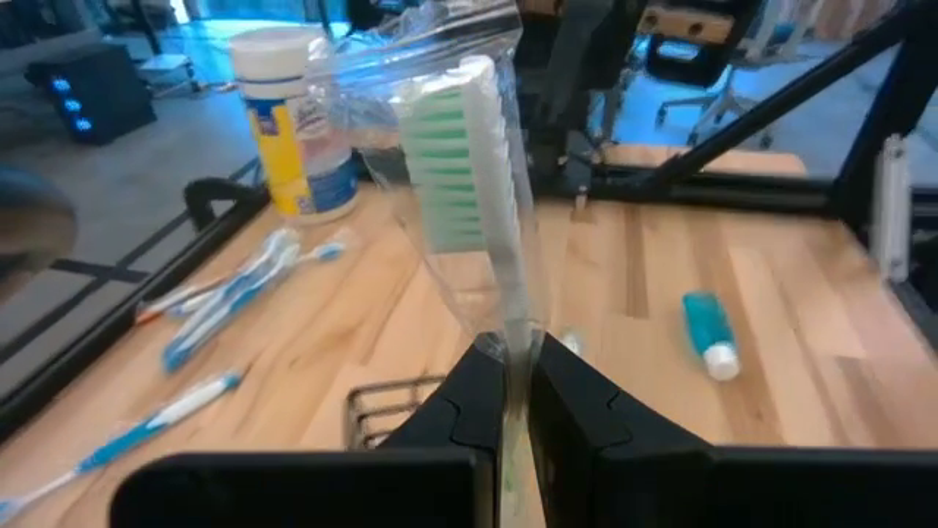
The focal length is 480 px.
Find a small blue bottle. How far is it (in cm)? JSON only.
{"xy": [705, 316], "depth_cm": 41.7}
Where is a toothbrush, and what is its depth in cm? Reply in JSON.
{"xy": [202, 395], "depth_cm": 38.6}
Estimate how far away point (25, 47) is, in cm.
277.8
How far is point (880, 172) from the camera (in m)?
0.50
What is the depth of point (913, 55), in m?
0.45
